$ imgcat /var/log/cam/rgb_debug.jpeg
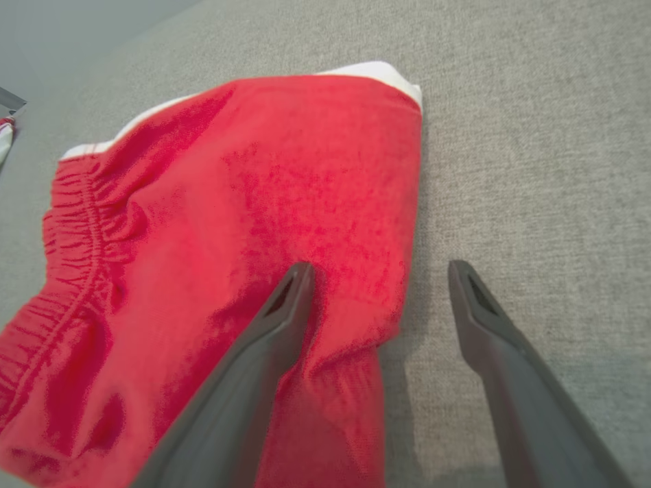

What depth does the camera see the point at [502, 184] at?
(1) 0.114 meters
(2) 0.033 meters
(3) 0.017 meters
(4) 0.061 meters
(1) 0.114 meters
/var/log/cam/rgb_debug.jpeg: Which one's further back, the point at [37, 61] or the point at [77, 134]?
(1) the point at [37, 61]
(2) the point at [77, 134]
(1) the point at [37, 61]
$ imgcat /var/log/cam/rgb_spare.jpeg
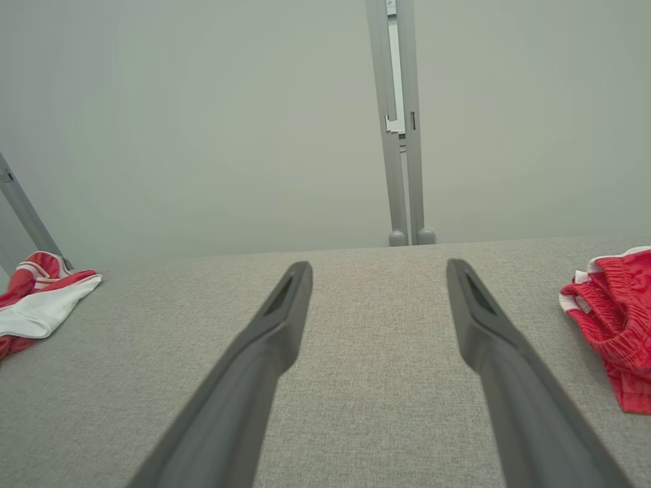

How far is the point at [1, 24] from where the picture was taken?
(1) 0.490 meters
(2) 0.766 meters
(2) 0.766 meters
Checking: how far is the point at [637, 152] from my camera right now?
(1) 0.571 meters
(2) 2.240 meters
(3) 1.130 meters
(1) 0.571 meters
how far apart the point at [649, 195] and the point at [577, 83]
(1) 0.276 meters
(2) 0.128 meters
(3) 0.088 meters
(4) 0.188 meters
(1) 0.276 meters
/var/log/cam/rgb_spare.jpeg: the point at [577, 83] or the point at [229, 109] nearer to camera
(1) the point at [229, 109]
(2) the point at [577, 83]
(2) the point at [577, 83]
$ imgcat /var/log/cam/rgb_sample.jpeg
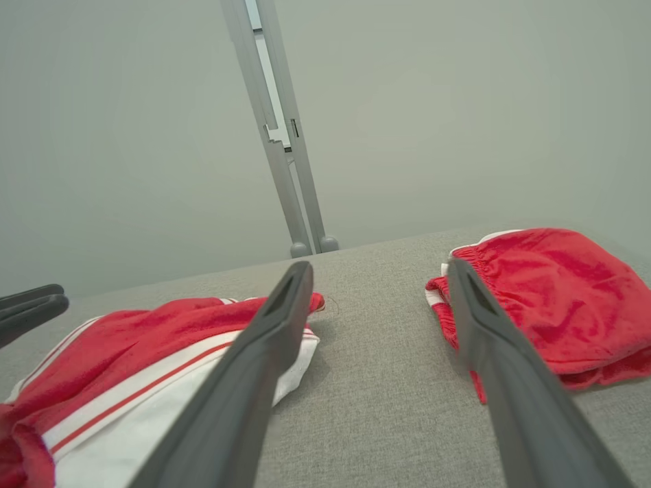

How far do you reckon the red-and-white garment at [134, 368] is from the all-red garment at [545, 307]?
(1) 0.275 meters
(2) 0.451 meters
(1) 0.275 meters
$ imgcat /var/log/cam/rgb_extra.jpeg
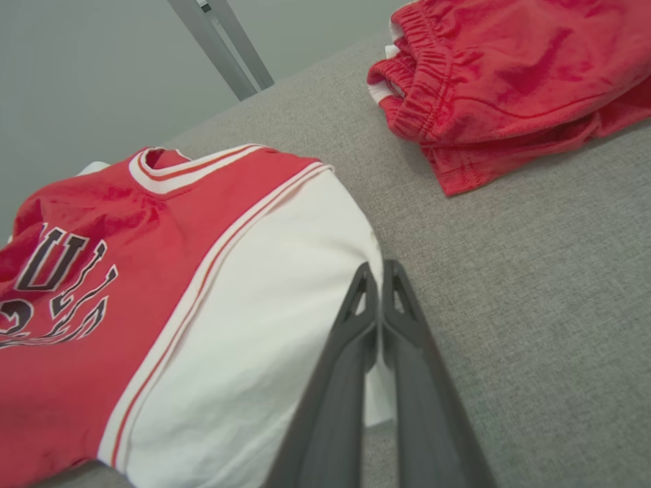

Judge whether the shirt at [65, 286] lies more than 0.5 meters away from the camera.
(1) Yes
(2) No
(2) No
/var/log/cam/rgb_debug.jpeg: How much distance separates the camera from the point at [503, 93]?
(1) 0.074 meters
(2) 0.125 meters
(2) 0.125 meters
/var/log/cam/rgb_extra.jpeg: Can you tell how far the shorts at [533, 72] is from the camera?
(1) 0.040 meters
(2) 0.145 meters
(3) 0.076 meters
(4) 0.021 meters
(2) 0.145 meters
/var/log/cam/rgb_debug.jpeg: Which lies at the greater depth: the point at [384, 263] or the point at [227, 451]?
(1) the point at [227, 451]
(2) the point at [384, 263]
(2) the point at [384, 263]
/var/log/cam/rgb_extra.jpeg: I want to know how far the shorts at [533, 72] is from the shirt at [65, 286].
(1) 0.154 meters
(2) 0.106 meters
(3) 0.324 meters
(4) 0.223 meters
(3) 0.324 meters
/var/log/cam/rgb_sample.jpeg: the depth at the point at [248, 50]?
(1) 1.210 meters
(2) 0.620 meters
(2) 0.620 meters
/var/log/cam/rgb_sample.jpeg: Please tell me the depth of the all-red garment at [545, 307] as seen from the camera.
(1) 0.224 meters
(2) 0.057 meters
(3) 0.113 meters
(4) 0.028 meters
(1) 0.224 meters
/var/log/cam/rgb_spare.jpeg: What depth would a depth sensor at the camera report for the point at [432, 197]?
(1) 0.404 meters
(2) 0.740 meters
(2) 0.740 meters
